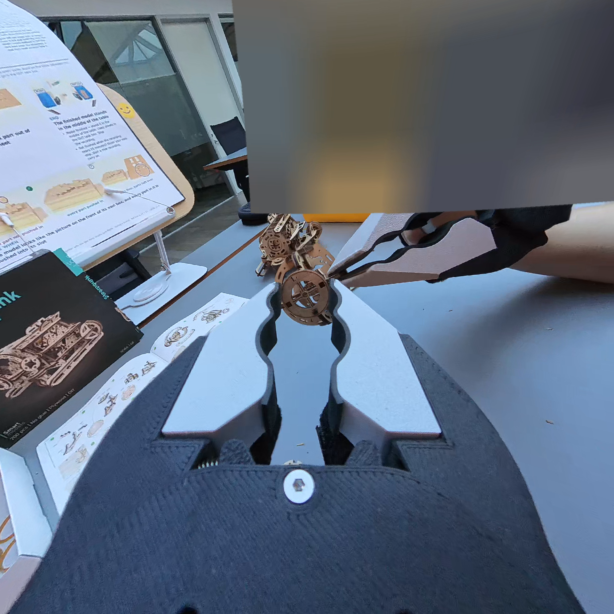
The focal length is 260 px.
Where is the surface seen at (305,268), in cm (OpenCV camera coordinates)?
(-0.1, -2.5, 16.6)

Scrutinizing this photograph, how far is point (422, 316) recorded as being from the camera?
291 millimetres

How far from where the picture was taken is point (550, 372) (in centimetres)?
20.8

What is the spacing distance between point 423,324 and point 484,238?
139 millimetres

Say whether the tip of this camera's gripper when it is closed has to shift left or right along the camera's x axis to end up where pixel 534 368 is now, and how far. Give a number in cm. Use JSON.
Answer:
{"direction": "right", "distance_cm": 19.0}

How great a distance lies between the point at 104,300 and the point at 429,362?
442 mm

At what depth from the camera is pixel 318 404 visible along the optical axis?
245 mm

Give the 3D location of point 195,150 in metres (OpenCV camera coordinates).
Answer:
(-1.838, -2.581, 4.247)

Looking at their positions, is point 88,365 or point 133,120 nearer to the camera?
point 88,365

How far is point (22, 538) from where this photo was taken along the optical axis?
0.20 metres

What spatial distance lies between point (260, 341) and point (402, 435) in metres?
0.05

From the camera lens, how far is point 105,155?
1.373 feet

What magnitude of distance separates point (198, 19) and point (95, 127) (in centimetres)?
559.7

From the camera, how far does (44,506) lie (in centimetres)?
24.8

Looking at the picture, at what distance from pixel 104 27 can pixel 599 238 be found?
5.21 meters

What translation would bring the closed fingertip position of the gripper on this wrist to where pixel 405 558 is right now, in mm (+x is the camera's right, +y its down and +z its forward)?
(16, 55, -111)

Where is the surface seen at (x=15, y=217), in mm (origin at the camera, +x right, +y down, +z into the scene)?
(-397, -122, 350)

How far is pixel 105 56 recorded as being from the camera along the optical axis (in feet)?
10.46

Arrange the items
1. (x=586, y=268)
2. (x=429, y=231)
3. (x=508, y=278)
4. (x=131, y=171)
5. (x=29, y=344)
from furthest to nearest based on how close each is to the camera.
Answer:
1. (x=131, y=171)
2. (x=29, y=344)
3. (x=508, y=278)
4. (x=586, y=268)
5. (x=429, y=231)

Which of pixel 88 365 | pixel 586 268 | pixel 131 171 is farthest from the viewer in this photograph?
pixel 131 171

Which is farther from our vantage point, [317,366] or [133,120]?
[133,120]

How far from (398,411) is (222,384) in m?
0.05

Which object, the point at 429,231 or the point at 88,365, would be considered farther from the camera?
the point at 88,365

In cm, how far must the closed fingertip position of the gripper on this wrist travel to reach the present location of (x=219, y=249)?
55.4

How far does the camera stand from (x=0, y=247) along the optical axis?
0.34m

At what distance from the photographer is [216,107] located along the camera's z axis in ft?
14.45

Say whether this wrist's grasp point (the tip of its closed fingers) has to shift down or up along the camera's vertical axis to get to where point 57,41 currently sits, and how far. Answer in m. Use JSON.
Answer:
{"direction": "up", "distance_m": 0.391}
